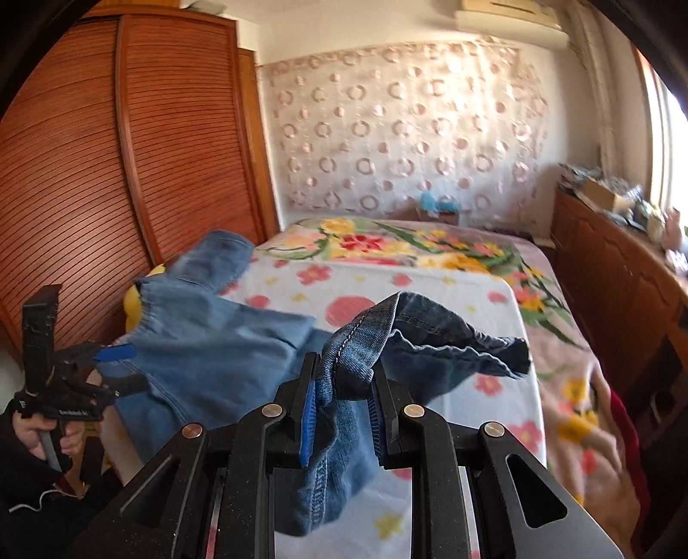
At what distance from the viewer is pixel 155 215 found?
0.861 m

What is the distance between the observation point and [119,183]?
678 mm

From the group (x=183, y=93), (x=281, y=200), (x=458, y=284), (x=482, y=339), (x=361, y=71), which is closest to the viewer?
(x=482, y=339)

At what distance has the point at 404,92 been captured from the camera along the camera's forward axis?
1.549 m

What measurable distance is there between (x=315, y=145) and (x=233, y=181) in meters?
1.042

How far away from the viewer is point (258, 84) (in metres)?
1.730

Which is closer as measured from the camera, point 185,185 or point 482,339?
point 482,339

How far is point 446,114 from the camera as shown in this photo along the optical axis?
5.068 feet

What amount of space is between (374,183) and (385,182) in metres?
0.087

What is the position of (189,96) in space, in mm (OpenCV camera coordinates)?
(-670, -881, 832)

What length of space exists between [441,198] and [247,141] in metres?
1.441

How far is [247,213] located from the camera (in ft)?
4.585

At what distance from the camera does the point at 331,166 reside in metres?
2.075

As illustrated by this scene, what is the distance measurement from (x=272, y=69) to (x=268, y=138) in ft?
2.153

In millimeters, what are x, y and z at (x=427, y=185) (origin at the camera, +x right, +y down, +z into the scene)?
(658, -847, 1917)

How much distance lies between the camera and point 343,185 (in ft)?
7.025

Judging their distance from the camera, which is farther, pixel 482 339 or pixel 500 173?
pixel 500 173

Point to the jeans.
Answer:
[214, 365]
